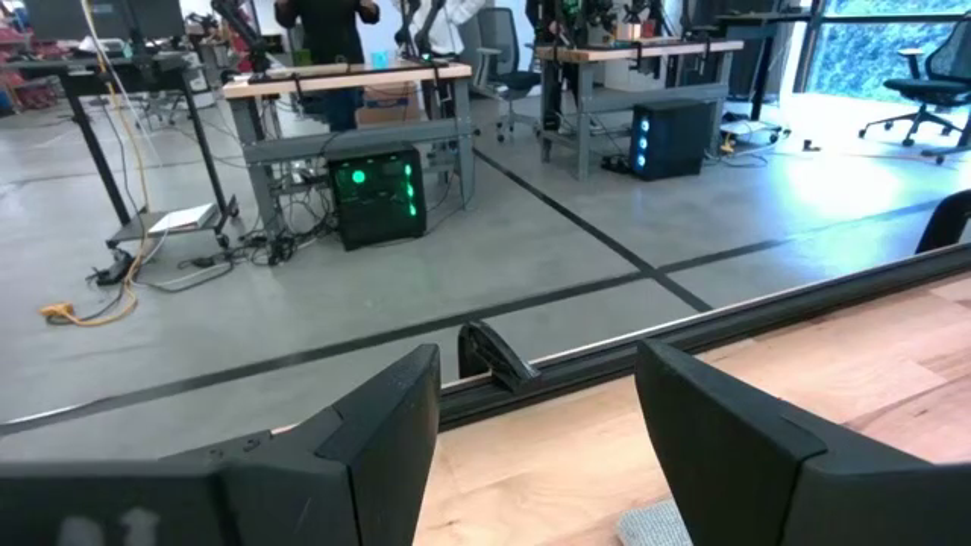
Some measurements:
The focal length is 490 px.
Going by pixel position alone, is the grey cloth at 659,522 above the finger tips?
No.
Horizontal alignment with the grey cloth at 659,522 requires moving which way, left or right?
I'd say right.
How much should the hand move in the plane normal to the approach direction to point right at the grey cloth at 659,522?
Move the gripper 73 mm to the right and 142 mm down.
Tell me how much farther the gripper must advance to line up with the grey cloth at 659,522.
91 mm.
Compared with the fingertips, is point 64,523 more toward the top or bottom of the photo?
Point 64,523 is closer to the bottom edge than the fingertips.
